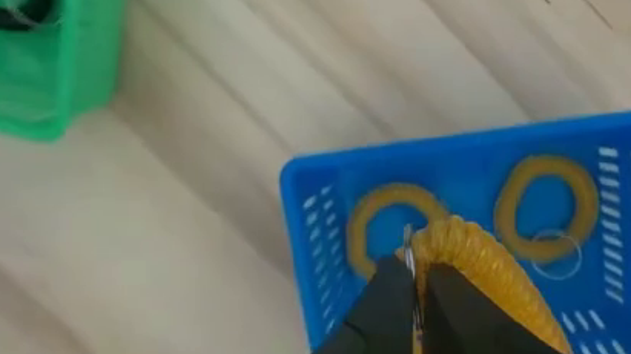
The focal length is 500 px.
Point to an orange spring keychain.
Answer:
(492,285)

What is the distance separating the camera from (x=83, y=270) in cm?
27.8

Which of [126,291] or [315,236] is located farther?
[126,291]

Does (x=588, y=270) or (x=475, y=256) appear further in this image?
(x=588, y=270)

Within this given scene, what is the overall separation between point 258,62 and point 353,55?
0.05 m

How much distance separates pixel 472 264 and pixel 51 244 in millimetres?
245

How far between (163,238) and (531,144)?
19.3 centimetres

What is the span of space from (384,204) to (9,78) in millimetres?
196

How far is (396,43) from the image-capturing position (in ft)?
0.77

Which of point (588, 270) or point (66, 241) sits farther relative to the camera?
point (66, 241)

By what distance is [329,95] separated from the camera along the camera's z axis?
244 millimetres

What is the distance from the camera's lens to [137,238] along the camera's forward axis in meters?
0.27

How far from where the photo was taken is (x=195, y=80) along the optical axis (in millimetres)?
252

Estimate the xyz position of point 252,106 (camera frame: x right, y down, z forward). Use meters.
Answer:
(-0.030, -0.035, 0.250)

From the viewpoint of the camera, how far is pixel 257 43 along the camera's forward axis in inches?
9.64

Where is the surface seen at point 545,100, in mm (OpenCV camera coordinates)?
(111, -37, 231)

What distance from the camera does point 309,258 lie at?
0.665 ft

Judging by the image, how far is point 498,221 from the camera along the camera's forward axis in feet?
0.78
